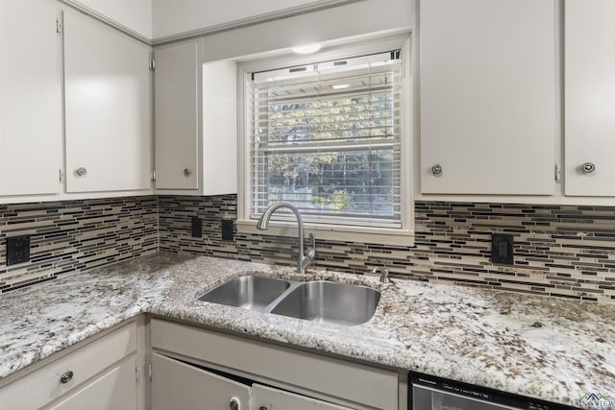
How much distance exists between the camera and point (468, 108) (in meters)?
1.12

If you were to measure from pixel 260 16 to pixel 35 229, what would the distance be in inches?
55.3

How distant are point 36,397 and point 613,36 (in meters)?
2.00

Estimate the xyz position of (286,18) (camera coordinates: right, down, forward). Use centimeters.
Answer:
(-9, -85, 143)

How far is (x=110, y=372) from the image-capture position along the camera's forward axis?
3.69ft

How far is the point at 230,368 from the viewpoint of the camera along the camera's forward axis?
1090 millimetres

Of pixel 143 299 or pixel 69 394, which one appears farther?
pixel 143 299

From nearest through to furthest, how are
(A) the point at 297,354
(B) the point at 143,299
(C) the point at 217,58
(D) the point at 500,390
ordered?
1. (D) the point at 500,390
2. (A) the point at 297,354
3. (B) the point at 143,299
4. (C) the point at 217,58

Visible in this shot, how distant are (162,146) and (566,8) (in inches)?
69.3

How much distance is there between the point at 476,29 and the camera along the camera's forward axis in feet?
3.62

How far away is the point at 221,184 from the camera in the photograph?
1729 mm

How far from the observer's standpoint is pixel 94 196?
1.40 metres

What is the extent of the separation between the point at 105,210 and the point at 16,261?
0.46 m

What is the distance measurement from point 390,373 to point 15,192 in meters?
1.39

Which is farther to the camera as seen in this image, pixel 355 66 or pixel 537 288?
pixel 355 66

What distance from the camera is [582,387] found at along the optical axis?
0.71 meters

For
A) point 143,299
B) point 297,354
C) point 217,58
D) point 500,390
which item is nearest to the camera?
point 500,390

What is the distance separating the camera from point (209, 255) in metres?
1.93

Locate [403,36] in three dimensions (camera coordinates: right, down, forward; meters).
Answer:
(0.44, -0.78, 1.47)

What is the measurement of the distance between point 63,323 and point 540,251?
1781 mm

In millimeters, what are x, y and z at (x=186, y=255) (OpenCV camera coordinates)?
(-749, 316, 1959)

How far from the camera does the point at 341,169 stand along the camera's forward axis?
1.66m

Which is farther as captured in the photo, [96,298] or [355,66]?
[355,66]
